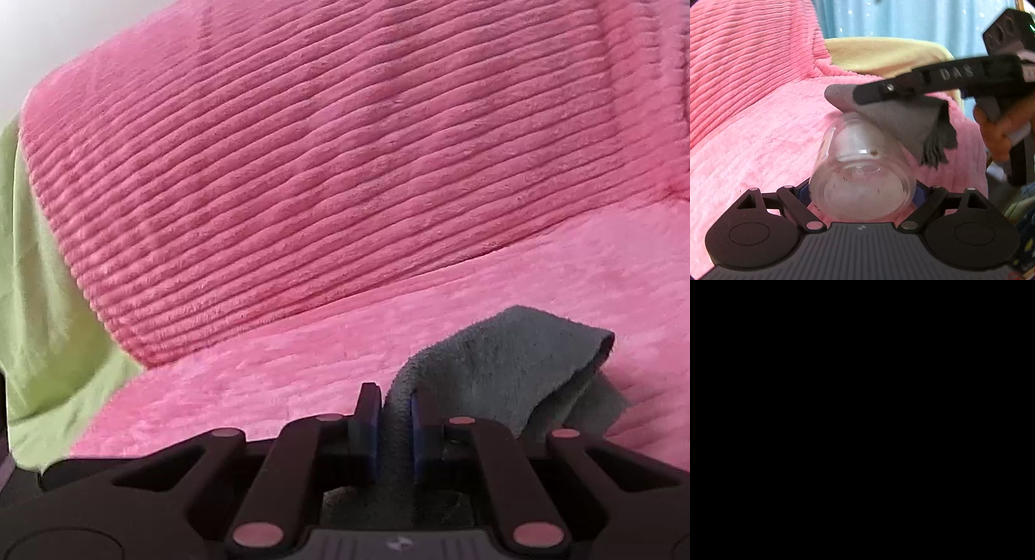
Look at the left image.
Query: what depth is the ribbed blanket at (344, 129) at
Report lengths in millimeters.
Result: The depth is 464 mm.
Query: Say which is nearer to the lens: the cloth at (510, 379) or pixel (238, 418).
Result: The nearer one is the cloth at (510, 379).
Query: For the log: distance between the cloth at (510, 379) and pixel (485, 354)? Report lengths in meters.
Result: Around 0.011 m, point to point.
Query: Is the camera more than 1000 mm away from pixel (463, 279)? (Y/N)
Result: N
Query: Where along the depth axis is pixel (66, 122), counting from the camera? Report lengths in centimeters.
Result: Roughly 49.7 cm from the viewpoint.
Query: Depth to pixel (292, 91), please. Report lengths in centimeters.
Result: About 46.2 cm from the camera.
